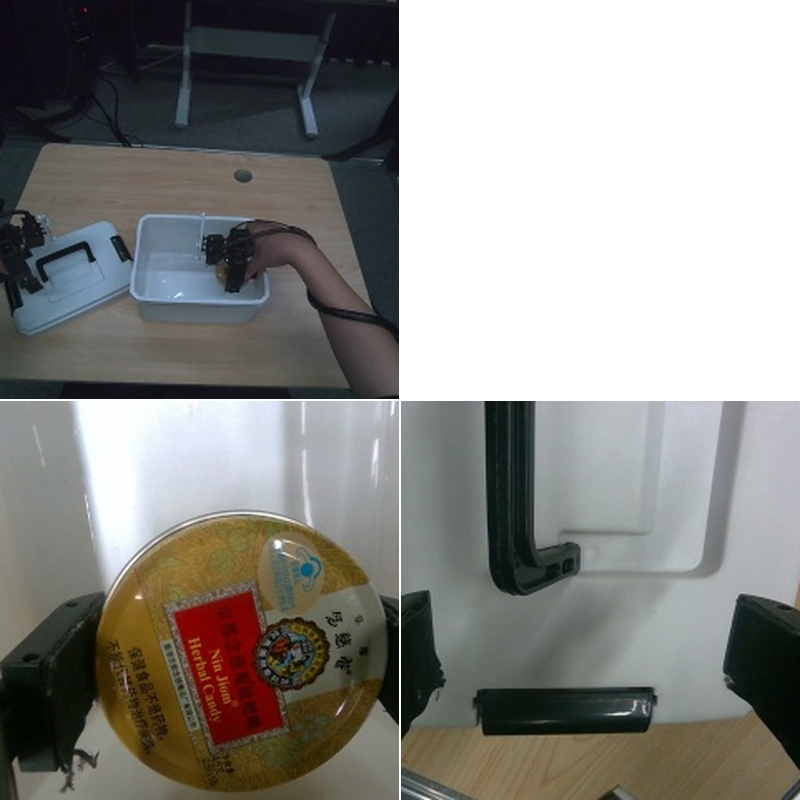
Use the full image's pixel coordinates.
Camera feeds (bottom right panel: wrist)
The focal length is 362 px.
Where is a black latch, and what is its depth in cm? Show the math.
Location: (566, 709)
Endpoints: (478, 712), (652, 710)
Apparent span = √((652 - 478)² + (712 - 710)²) = 174 px
Actual span ≈ 6.8 cm
Distance = focal length × actual span / apparent span = 362 × 6.8 / 174 = 14.1 cm
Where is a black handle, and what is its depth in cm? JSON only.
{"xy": [516, 508], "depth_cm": 8.4}
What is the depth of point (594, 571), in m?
0.132
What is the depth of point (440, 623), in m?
0.133
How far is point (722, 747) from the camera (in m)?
0.181
